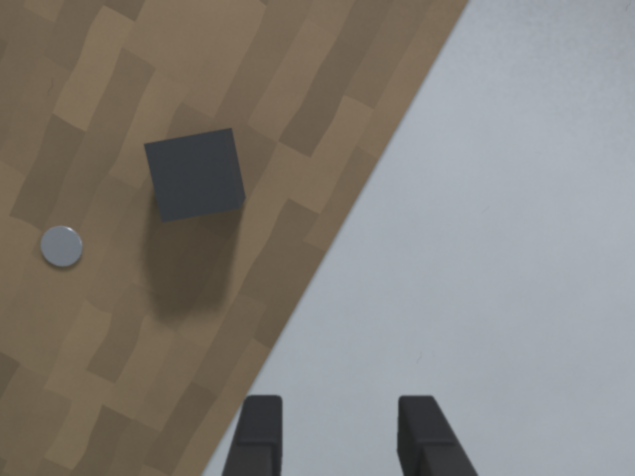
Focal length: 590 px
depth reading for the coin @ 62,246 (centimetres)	28.6
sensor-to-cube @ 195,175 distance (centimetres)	24.9
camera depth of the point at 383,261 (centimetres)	29.9
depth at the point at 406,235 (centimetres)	29.7
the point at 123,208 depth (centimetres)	28.5
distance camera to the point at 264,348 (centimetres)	30.3
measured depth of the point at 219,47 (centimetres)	27.2
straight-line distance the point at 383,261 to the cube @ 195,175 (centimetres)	10.6
